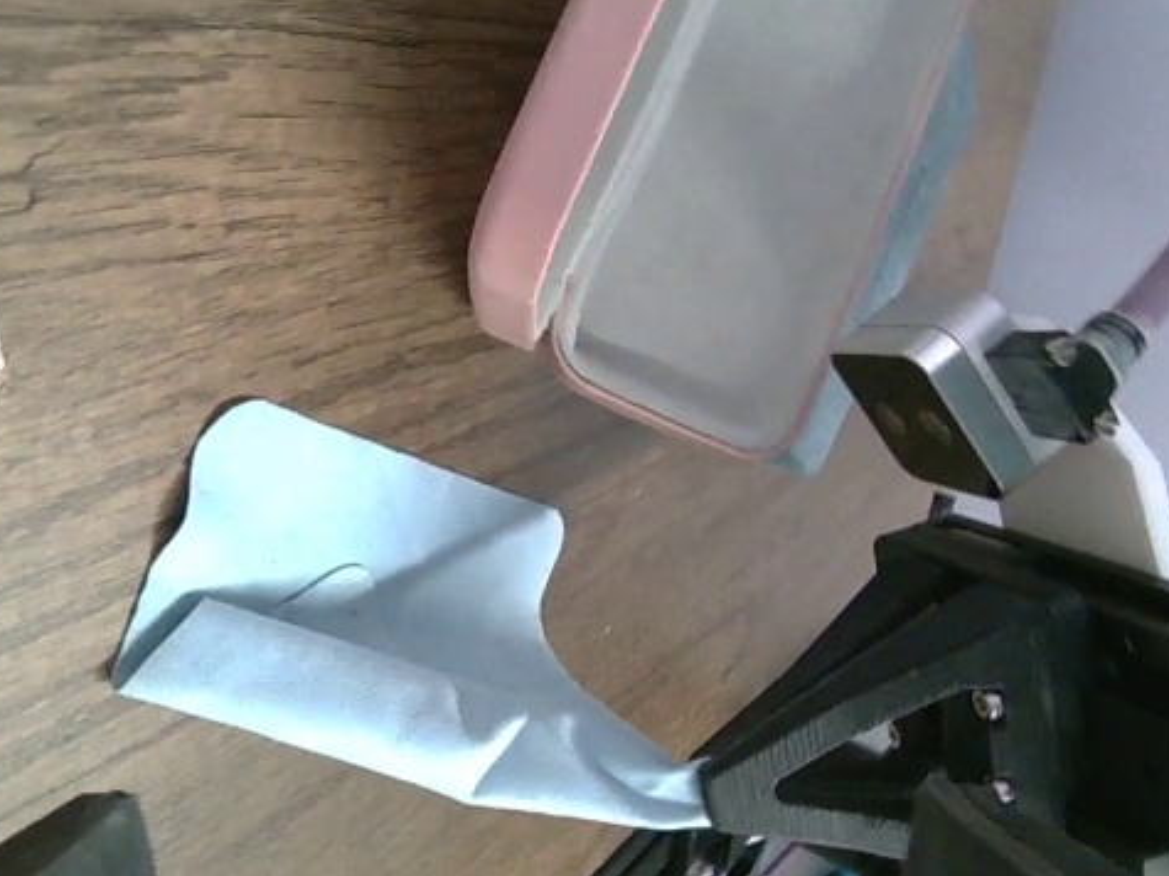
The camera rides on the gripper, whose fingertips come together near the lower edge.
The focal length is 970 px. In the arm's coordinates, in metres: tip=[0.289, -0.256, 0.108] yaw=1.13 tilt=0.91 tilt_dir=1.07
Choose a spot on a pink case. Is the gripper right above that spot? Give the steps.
Pink case: at (714, 141)
Going straight down, the gripper lands at: (19, 533)
Offset right in the image ≈ 0.183 m
Offset up in the image ≈ 0.039 m
Image right, in the arm's axes = (cos(yaw), sin(yaw)) = (cos(1.13), sin(1.13)) = (0.427, 0.904)
Image up, in the arm's axes = (-sin(yaw), cos(yaw)) = (-0.904, 0.427)
Move = offset right · image right + offset up · image up = 0.183 · (0.427, 0.904) + 0.039 · (-0.904, 0.427) = (0.043, 0.182) m
Target = tip + move = (0.289, -0.256) + (0.043, 0.182) = (0.332, -0.074) m
Distance to move = √(0.043² + 0.182²) = 0.187 m
Lined up (within 0.02 m)? 0.187 ≥ 0.02, so no
